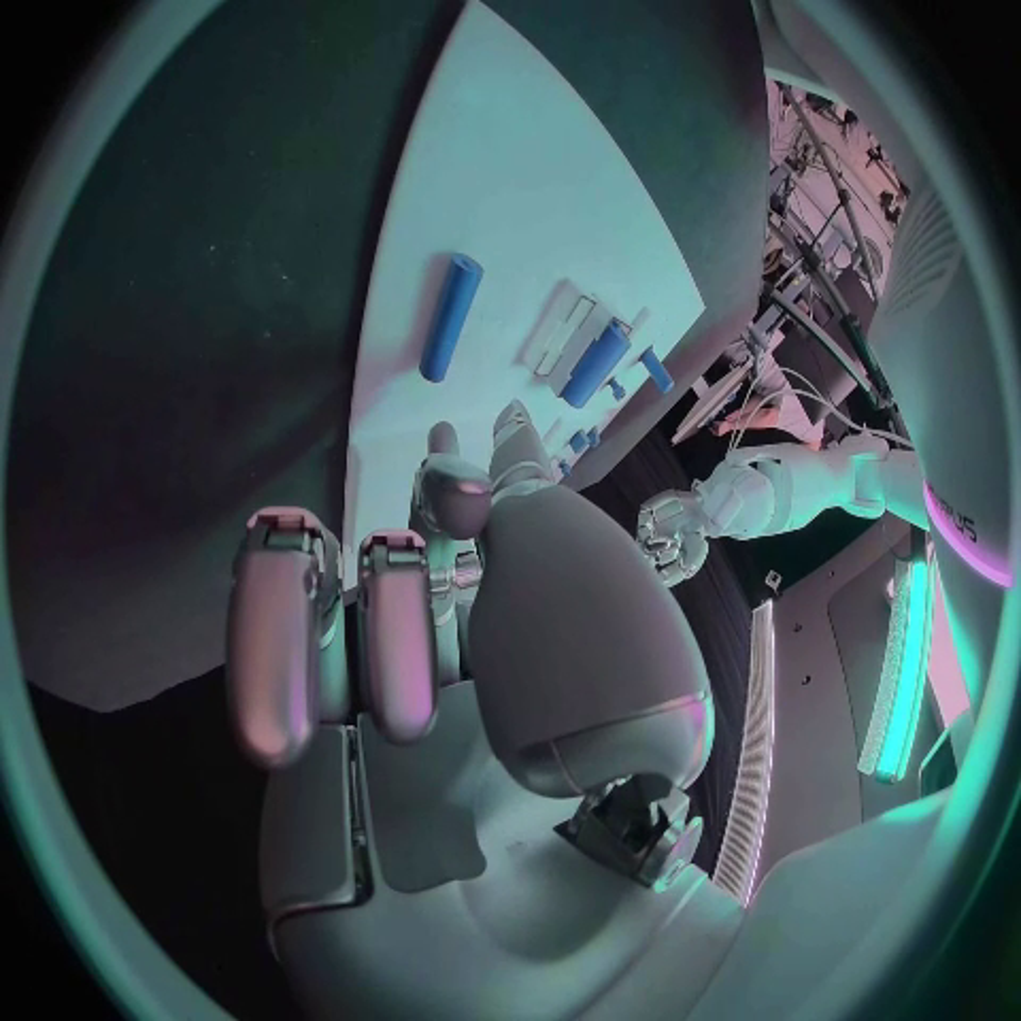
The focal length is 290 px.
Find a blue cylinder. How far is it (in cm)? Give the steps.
Pixel: (462, 281)
Edge pixels: (431, 379), (469, 257)
Size in the image = √((469 - 431)² + (379 - 257)²) = 128 px
True size ≈ 4.8 cm
Depth = focal length · true size / size in the image = 290 · 4.8 / 128 = 10.9 cm
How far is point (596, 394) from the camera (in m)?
0.290
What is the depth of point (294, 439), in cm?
12.3
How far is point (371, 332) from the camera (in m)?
0.110
